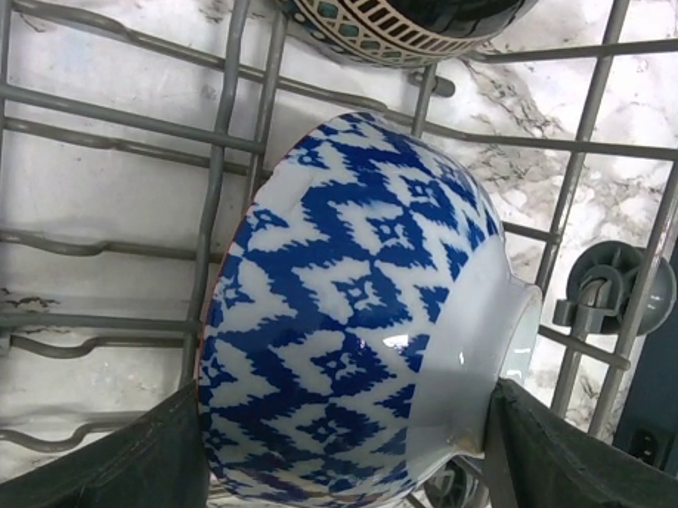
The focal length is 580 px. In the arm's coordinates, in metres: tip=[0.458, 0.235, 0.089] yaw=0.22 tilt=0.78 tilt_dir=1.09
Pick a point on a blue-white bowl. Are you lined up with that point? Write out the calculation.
Blue-white bowl: at (349, 300)
Going straight down, the gripper lands at: (358, 394)
Gap right in the image ~ -0.015 m
Gap up in the image ~ 0.033 m
Image right, in the arm's axes = (cos(yaw), sin(yaw)) = (cos(0.22), sin(0.22)) = (0.976, 0.218)
Image up, in the arm's axes = (-sin(yaw), cos(yaw)) = (-0.218, 0.976)
Move = gap right * image right + gap up * image up = -0.015 * (0.976, 0.218) + 0.033 * (-0.218, 0.976) = (-0.022, 0.029) m
New position = tip + move = (0.458, 0.235) + (-0.022, 0.029) = (0.436, 0.264) m
Length of the move = sqrt((-0.022)**2 + 0.029**2) = 0.036 m
Lined up (within 0.02 m)? 0.036 >= 0.02, so no
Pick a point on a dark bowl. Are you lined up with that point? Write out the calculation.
Dark bowl: at (406, 5)
Going straight down, the gripper lands at: (358, 394)
Gap right in the image ~ 0.027 m
Gap up in the image ~ 0.095 m
Image right, in the arm's axes = (cos(yaw), sin(yaw)) = (cos(0.22), sin(0.22)) = (0.976, 0.218)
Image up, in the arm's axes = (-sin(yaw), cos(yaw)) = (-0.218, 0.976)
Move = gap right * image right + gap up * image up = 0.027 * (0.976, 0.218) + 0.095 * (-0.218, 0.976) = (0.006, 0.099) m
New position = tip + move = (0.458, 0.235) + (0.006, 0.099) = (0.464, 0.334) m
Length of the move = sqrt(0.006**2 + 0.099**2) = 0.099 m
Lined up (within 0.02 m)? 0.099 >= 0.02, so no
